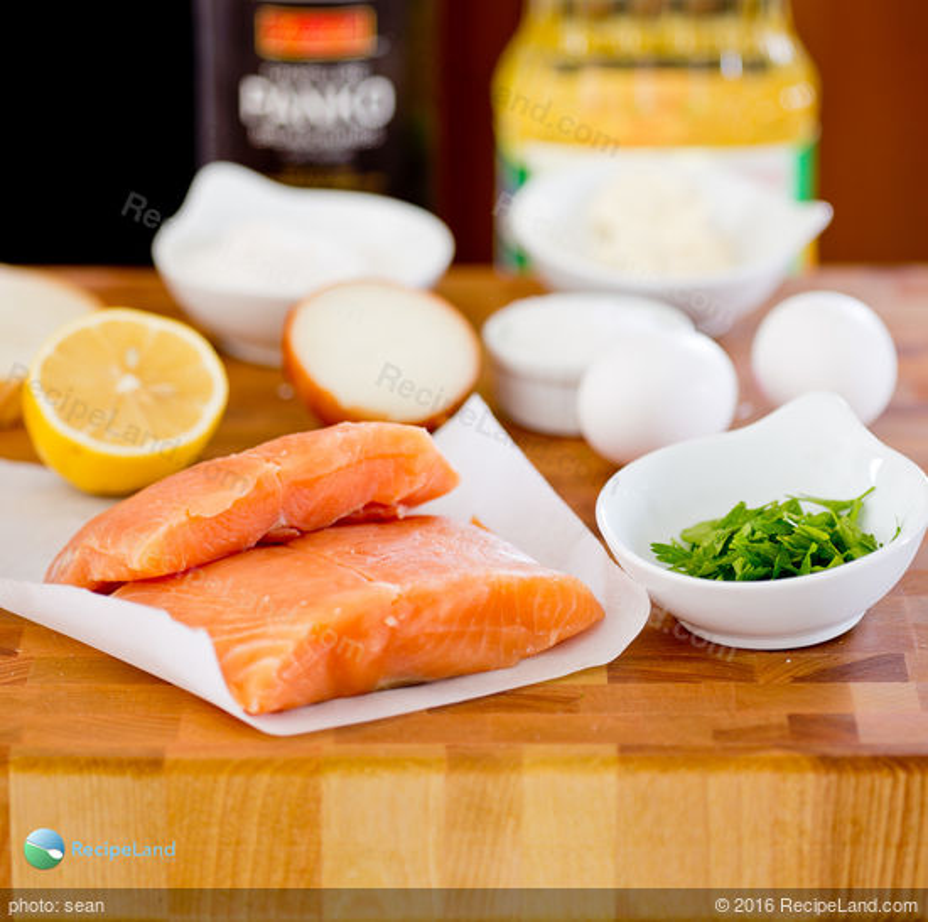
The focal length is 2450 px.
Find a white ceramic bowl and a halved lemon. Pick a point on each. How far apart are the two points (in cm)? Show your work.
White ceramic bowl: at (697, 294), depth ~ 87.5 cm
Halved lemon: at (124, 399), depth ~ 77.5 cm
Offset across the image ~ 19.5 cm
Depth offset = 87.5 - 77.5 = 10.0 cm
Total distance = sqrt(offset across the image**2 + depth offset**2) = sqrt(19.5**2 + 10.0**2) = 21.9 cm
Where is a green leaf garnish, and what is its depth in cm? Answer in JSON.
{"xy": [771, 541], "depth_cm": 68.2}
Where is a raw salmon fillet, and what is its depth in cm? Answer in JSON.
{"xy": [372, 610], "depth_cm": 65.6}
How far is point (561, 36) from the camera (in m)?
1.087
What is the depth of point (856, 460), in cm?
72.3
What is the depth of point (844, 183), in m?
1.222
